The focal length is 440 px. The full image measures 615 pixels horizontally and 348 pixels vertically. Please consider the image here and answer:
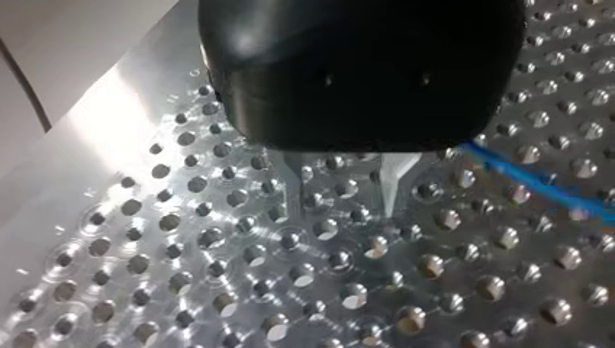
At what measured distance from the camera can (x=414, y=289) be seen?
0.150m

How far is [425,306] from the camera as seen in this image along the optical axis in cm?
14.6

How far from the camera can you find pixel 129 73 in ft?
0.786

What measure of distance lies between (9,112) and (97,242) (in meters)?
0.113

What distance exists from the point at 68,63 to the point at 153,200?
124 millimetres

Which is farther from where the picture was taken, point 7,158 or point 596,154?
point 7,158

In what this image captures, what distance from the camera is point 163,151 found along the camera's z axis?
203 millimetres

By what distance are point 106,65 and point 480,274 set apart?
22.0cm

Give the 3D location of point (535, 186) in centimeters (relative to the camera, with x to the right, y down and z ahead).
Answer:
(8.4, -0.1, 16.6)

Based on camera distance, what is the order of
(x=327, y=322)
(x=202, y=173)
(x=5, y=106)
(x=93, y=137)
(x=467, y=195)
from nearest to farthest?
(x=327, y=322) < (x=467, y=195) < (x=202, y=173) < (x=93, y=137) < (x=5, y=106)

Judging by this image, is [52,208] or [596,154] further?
[52,208]

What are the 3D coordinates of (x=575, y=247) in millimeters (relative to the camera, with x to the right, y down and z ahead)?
(90, 20, 151)

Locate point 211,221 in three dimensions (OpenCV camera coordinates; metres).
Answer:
(-0.041, 0.013, 0.177)

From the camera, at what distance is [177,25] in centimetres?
25.9

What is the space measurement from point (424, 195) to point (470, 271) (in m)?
0.034

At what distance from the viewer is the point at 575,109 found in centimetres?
18.5

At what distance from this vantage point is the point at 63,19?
0.281m

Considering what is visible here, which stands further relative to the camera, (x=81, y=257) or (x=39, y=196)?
(x=39, y=196)

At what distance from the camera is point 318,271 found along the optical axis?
159mm

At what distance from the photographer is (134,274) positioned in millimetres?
168

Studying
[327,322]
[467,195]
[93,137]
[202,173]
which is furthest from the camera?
[93,137]

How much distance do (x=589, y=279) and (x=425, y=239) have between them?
0.174 ft

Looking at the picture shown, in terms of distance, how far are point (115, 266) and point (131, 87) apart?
0.343 ft
